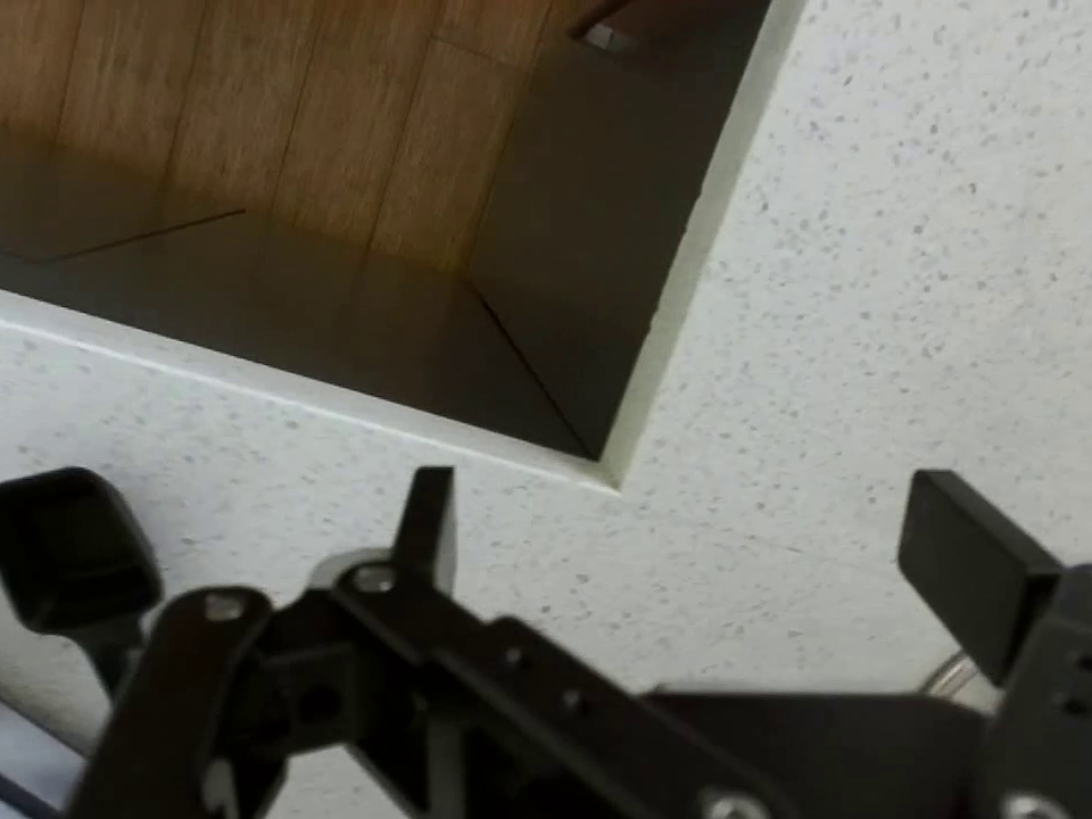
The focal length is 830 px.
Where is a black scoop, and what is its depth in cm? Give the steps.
Pixel: (65, 551)
Opposite edges: (14, 610), (151, 545)
Span in the image = √((151 - 14)² + (610 - 545)²) = 152 px
True span ≈ 4.7 cm
Depth = focal length × true span / span in the image = 830 × 4.7 / 152 = 25.7 cm
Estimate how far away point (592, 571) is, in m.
0.315
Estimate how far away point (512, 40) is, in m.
1.122
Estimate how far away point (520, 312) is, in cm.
69.6
